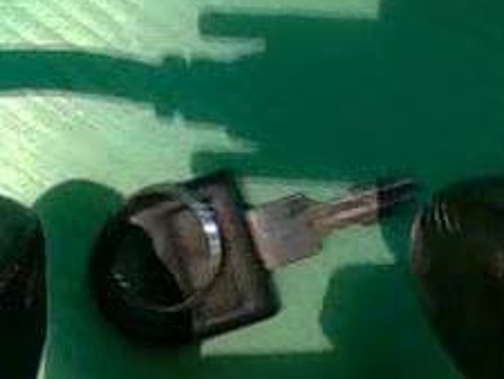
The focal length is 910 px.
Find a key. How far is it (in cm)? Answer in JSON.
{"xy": [187, 256], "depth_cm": 11.5}
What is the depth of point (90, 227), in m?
0.121
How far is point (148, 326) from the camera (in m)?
0.116
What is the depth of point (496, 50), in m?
0.118
